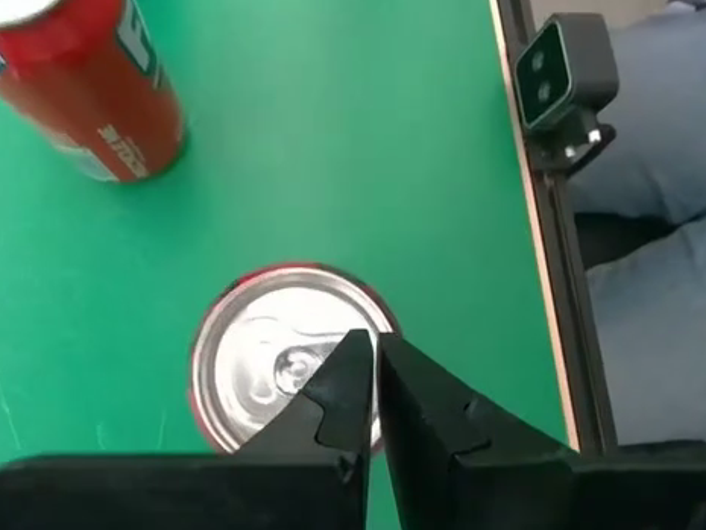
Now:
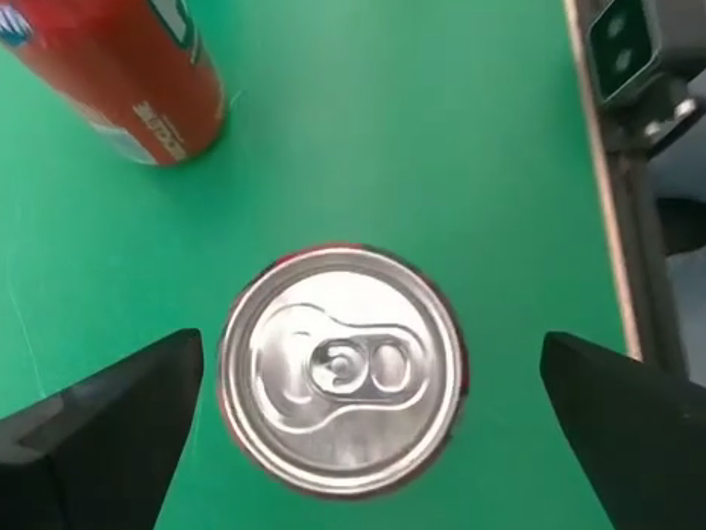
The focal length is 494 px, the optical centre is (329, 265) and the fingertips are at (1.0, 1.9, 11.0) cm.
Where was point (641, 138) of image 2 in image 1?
[561, 160]
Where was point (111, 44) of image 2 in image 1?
[80, 75]
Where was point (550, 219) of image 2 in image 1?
[484, 232]
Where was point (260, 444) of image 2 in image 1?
[230, 439]
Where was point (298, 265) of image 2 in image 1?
[258, 284]
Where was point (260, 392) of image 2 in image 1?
[230, 396]
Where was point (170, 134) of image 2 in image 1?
[133, 154]
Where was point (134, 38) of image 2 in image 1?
[102, 70]
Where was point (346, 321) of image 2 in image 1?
[303, 331]
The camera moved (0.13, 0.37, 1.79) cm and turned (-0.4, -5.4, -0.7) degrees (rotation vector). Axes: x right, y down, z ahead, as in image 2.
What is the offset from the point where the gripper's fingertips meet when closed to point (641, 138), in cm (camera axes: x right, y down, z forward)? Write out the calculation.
Match in image 1: (561, 160)
Lens distortion: small
With the camera's turn undone = (561, 160) rotated by (0.4, 5.4, 0.7) degrees = (622, 154)
Parallax in x = 622 - 641 = -19 px
Pixels from centre = 622 - 329 = 293 px
Depth = (focal length * move right - pixels from centre * move ahead) / parallax = (494 * 0.13 - 293 * 1.79) / (-19) = (64.22 - 524.47) / (-19) = -460.25 / (-19) = 24.2 cm
Right of the camera ~ 15.5 cm
Down from the camera ~ -6.3 cm
Offset = (right, down, depth) - fingertips = (15.5, -6.3, 24.2) - (1.0, 1.9, 11.0) = (14.5, -8.2, 13.2) cm
Between the fingers? no
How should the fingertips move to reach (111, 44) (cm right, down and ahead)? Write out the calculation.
Match in image 1: (80, 75)
Lens distortion: small
With the camera's turn undone = (80, 75) rotated by (0.4, 5.4, 0.7) degrees = (138, 76)
Parallax in y = 76 - 44 = 32 px
Pixels from centre = 76 - 265 = -189 px
Depth = (focal length * move down - pixels from centre * move ahead) / parallax = (494 * 0.37 - (-189) * 1.79) / 32 = (182.78 - (-338.31)) / 32 = 521.09 / 32 = 16.3 cm
Right of the camera ~ -7.3 cm
Down from the camera ~ -7.4 cm
Offset = (right, down, depth) - fingertips = (-7.3, -7.4, 16.3) - (1.0, 1.9, 11.0) = (-8.3, -9.3, 5.3) cm
Between the fingers? no
